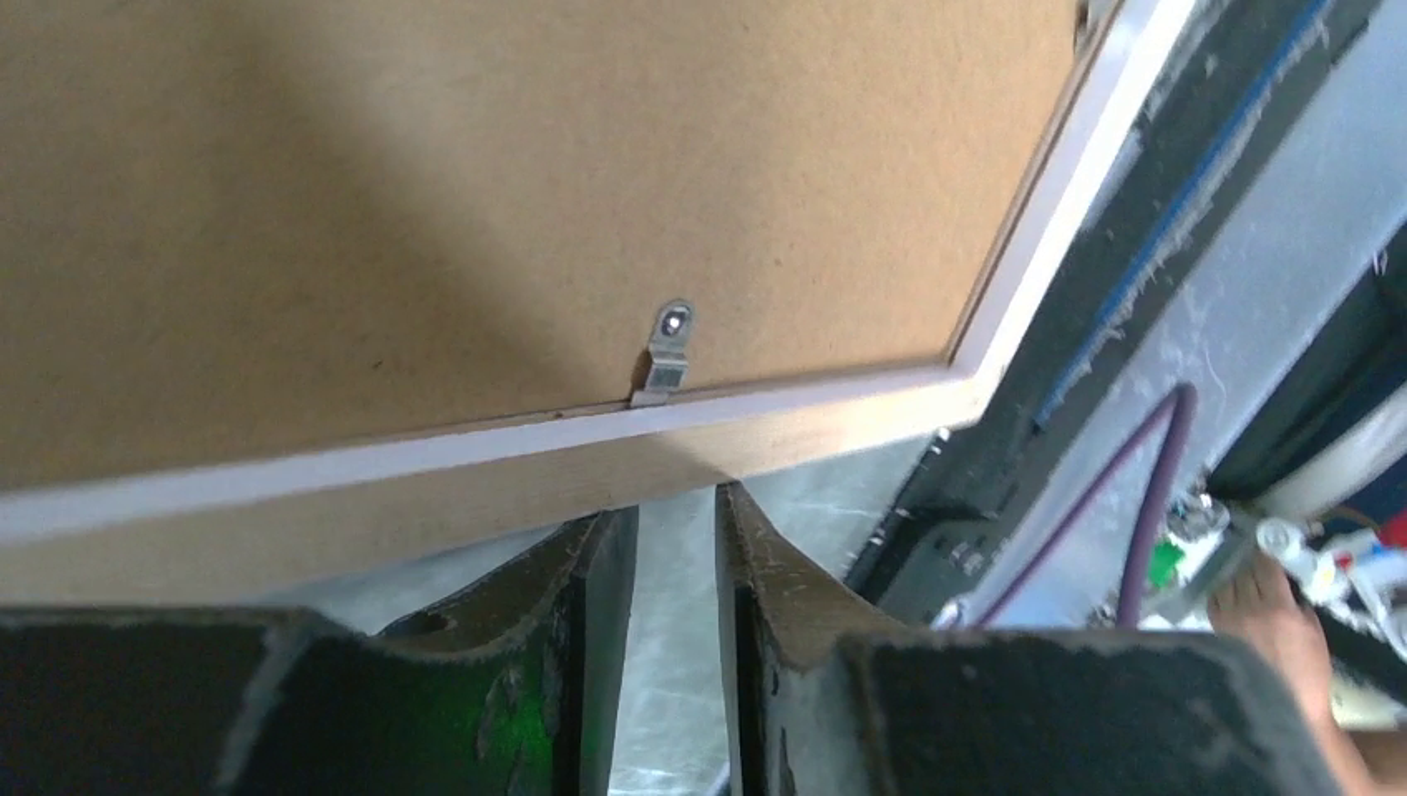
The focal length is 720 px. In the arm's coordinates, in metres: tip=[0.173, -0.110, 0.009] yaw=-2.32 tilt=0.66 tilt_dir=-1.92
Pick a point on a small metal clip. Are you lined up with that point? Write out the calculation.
Small metal clip: pixel (671, 330)
Going straight down, the gripper lands at: (672, 486)
Gap right in the picture ≈ 0.001 m
Gap up in the picture ≈ 0.037 m
Picture right, in the arm's axes = (cos(yaw), sin(yaw)) = (cos(-2.32), sin(-2.32)) = (-0.681, -0.732)
Picture up, in the arm's axes = (-sin(yaw), cos(yaw)) = (0.732, -0.681)
Move = gap right × picture right + gap up × picture up = 0.001 × (-0.681, -0.732) + 0.037 × (0.732, -0.681) = (0.026, -0.026) m
Goal = tip + move = (0.173, -0.110) + (0.026, -0.026) = (0.199, -0.136) m
Length of the move = √(0.026² + (-0.026)²) = 0.037 m
Lined up (within 0.02 m)? 0.037 ≥ 0.02, so no
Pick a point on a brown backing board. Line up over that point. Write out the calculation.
Brown backing board: pixel (369, 208)
Going straight down, the gripper lands at: (672, 486)
Gap right in the picture ≈ -0.043 m
Gap up in the picture ≈ 0.069 m
Picture right, in the arm's axes = (cos(yaw), sin(yaw)) = (cos(-2.32), sin(-2.32)) = (-0.681, -0.732)
Picture up, in the arm's axes = (-sin(yaw), cos(yaw)) = (0.732, -0.681)
Move = gap right × picture right + gap up × picture up = -0.043 × (-0.681, -0.732) + 0.069 × (0.732, -0.681) = (0.080, -0.016) m
Goal = tip + move = (0.173, -0.110) + (0.080, -0.016) = (0.253, -0.126) m
Length of the move = √(0.080² + (-0.016)²) = 0.082 m
Lined up already (within 0.02 m)? 0.082 ≥ 0.02, so no
